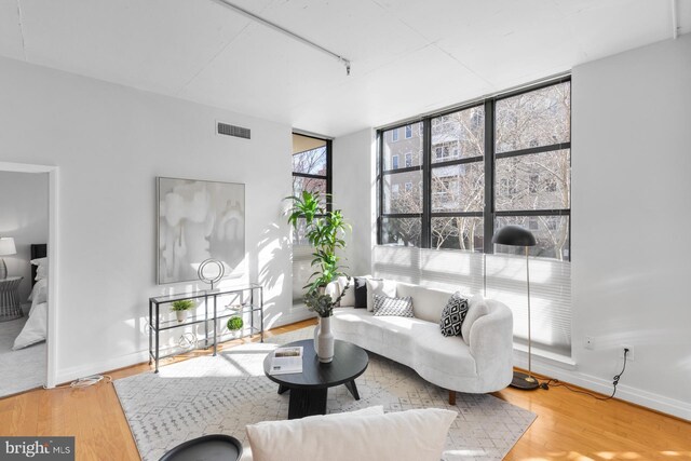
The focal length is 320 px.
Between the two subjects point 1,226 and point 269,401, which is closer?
point 269,401

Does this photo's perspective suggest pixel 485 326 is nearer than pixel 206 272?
Yes

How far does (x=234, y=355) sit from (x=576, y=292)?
3566 millimetres

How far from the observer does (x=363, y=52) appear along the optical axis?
274 cm

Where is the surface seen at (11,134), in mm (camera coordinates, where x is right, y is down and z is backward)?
(-2907, -836, -2764)

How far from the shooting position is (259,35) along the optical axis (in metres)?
2.46

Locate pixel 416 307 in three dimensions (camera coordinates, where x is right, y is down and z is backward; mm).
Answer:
(819, 888, -3680)

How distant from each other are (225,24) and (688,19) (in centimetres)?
335

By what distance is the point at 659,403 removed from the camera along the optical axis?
2520 mm

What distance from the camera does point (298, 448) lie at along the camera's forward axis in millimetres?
854

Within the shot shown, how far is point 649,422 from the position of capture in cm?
240

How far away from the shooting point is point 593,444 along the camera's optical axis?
2156 millimetres

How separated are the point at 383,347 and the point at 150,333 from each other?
252 cm

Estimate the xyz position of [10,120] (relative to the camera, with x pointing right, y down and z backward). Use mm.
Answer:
(-2908, -955, -2756)

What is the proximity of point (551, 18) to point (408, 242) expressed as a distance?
9.54 ft

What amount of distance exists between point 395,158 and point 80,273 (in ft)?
13.2

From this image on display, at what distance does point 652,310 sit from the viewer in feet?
8.49

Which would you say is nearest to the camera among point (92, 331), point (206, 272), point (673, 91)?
point (673, 91)

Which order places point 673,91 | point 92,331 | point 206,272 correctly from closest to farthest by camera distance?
point 673,91 → point 92,331 → point 206,272

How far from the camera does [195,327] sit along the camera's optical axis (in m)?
3.86

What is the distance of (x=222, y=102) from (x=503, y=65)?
3.06 meters

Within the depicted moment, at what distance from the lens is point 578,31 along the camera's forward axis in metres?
2.46

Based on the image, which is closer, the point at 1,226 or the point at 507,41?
the point at 507,41
